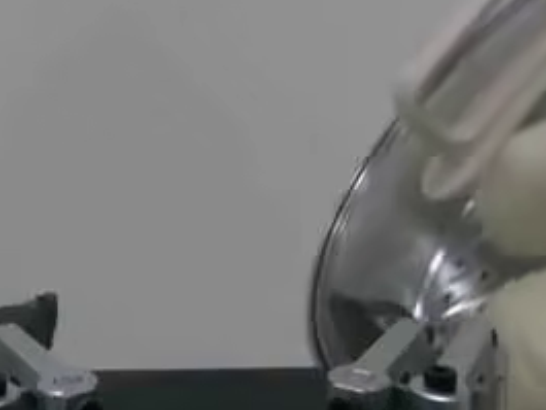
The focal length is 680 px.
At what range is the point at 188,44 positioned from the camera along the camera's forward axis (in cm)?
57.1

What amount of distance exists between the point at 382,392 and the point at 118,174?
1.440 feet

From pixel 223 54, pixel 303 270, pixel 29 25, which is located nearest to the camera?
pixel 29 25

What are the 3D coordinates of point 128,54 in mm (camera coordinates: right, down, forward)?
(-123, -128, 559)

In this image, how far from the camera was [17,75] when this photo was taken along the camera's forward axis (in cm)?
53.6

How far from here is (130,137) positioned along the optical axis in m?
0.569

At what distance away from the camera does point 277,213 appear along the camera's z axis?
2.013 feet

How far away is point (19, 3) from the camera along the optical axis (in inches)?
20.81

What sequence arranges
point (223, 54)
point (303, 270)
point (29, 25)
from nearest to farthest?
point (29, 25)
point (223, 54)
point (303, 270)

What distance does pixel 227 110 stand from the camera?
23.14 inches

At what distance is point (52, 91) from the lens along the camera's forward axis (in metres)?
0.546

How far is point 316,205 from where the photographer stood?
0.624m

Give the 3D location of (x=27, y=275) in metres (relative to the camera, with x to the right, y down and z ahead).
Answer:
(-0.210, 0.061, 0.561)

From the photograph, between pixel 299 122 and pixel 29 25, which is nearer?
pixel 29 25

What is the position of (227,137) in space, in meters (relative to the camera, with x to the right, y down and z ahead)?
(-0.041, -0.060, 0.591)

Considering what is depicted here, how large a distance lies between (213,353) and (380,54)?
304 mm

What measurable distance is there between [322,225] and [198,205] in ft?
0.376

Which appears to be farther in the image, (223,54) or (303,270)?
(303,270)

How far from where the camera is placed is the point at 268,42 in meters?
0.589

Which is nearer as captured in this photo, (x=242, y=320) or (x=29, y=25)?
(x=29, y=25)

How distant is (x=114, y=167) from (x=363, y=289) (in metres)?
0.280

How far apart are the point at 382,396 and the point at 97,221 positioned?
1.451 feet

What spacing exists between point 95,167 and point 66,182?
0.090ft
